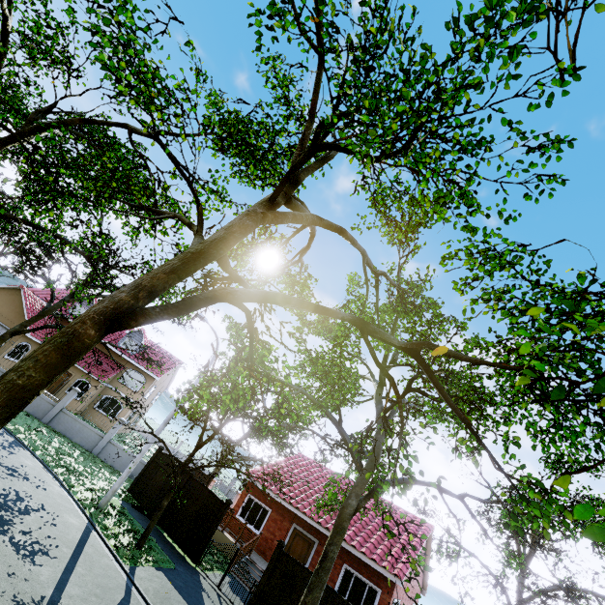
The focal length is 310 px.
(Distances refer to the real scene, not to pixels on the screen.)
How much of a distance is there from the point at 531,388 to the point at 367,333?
326cm

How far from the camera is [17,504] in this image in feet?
31.2

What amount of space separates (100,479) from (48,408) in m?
7.52

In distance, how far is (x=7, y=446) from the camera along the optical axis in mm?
13152

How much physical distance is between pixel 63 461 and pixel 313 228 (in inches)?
667

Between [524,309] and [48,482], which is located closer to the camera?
[524,309]

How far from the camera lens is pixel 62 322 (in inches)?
1225

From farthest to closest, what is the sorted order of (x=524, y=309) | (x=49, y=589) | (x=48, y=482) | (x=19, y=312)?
(x=19, y=312)
(x=48, y=482)
(x=49, y=589)
(x=524, y=309)

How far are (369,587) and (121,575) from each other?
450 inches

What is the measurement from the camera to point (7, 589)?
642 centimetres

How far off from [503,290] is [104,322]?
7.68 meters

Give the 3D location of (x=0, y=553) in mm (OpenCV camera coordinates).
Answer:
(-7063, 5864, 7228)

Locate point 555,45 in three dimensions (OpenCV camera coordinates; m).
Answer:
(3.40, -3.46, 4.17)

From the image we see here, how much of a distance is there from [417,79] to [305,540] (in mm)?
20539

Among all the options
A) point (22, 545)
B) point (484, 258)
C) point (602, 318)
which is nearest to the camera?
point (602, 318)

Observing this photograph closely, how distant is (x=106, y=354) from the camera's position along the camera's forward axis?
3125cm

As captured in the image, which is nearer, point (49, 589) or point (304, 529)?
point (49, 589)

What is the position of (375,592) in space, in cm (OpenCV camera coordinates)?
(344, 1367, 1442)

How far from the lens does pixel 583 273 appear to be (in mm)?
4198

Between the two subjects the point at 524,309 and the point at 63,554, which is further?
the point at 63,554

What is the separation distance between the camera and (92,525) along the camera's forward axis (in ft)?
37.0

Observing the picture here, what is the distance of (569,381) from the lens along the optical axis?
204 centimetres

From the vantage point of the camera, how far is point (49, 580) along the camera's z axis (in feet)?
24.2
